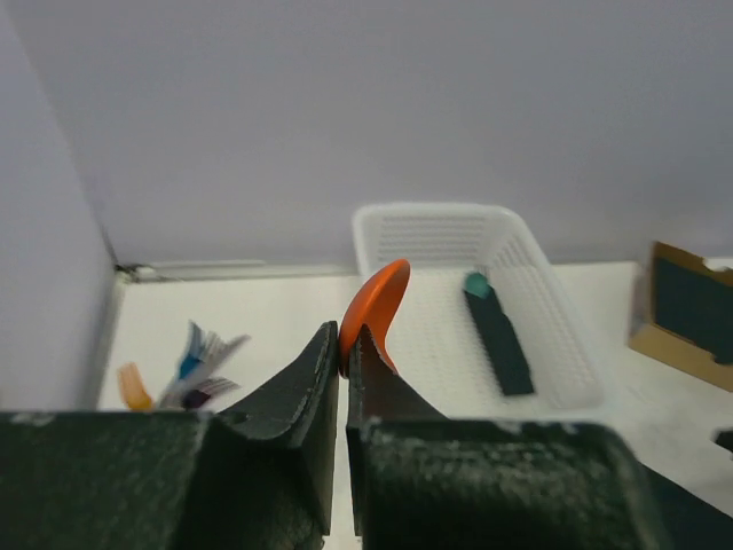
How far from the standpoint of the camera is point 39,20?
0.412 meters

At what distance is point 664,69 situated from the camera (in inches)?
21.31

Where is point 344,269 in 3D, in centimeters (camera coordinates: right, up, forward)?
(-3.2, 1.6, 71.8)

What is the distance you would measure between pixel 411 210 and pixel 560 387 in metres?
0.311

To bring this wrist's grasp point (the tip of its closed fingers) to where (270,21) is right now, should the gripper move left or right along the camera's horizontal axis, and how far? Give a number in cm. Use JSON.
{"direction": "left", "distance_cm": 8.8}

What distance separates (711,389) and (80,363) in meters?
0.861

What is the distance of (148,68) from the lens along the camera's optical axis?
461 mm

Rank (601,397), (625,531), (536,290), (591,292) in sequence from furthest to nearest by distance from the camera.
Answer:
(591,292) > (536,290) > (601,397) > (625,531)

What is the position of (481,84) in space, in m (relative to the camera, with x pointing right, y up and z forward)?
(0.138, 0.230, 0.527)

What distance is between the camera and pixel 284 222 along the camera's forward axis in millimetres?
656

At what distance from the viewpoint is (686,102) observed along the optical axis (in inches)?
23.01

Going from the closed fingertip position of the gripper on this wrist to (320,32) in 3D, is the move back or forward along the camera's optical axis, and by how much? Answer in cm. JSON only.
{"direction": "forward", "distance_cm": 30.8}

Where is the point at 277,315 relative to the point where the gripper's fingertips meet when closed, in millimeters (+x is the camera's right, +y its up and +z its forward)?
(-117, -33, 487)

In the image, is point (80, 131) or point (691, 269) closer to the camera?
point (80, 131)

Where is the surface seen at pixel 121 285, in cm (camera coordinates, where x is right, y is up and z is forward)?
(-34.8, -0.8, 64.3)

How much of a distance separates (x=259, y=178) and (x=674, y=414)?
0.648 metres

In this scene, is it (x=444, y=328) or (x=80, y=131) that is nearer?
(x=80, y=131)

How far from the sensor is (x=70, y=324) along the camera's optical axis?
0.515 m

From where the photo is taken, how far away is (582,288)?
0.755m

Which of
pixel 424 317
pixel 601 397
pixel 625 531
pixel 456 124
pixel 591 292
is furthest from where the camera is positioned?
pixel 591 292

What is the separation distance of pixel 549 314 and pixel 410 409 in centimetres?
56.8

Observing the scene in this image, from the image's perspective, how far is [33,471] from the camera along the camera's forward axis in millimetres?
32

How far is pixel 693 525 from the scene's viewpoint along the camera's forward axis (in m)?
0.515

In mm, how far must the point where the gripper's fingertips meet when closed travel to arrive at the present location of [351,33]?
415

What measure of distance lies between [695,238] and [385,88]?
675 mm

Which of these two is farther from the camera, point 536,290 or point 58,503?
point 536,290

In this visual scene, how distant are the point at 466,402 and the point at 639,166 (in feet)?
1.430
